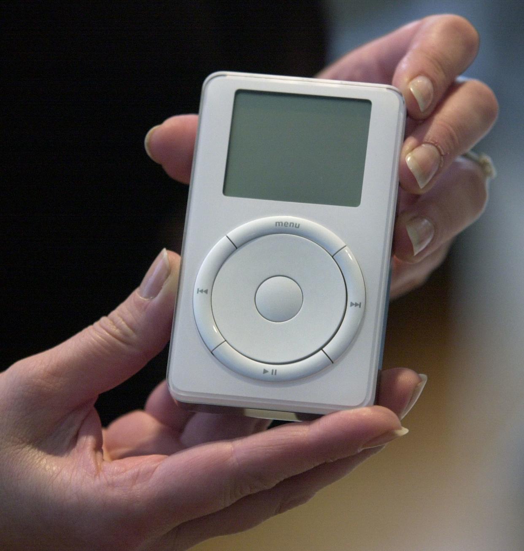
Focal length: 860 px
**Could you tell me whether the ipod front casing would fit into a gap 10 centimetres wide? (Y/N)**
Y

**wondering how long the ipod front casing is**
9.7 centimetres

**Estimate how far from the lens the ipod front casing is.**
24.8 centimetres

